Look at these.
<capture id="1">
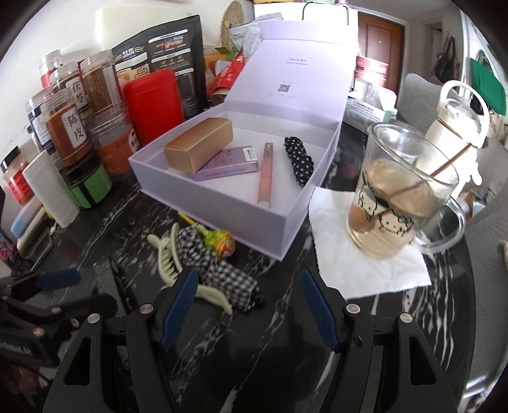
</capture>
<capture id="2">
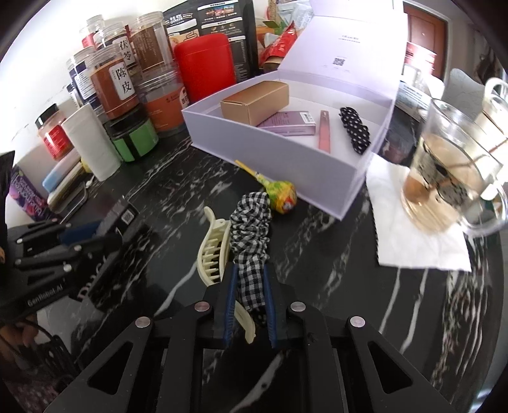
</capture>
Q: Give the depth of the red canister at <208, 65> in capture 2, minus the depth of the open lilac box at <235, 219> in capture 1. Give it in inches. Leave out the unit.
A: 3.1
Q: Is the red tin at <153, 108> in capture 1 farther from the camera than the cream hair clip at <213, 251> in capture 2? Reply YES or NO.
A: YES
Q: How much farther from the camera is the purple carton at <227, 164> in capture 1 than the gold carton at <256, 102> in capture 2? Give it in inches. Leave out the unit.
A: 1.6
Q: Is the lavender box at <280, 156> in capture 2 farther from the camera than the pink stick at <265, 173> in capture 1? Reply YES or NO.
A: NO
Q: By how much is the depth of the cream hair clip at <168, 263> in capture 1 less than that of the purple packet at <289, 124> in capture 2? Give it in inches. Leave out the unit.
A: 2.6
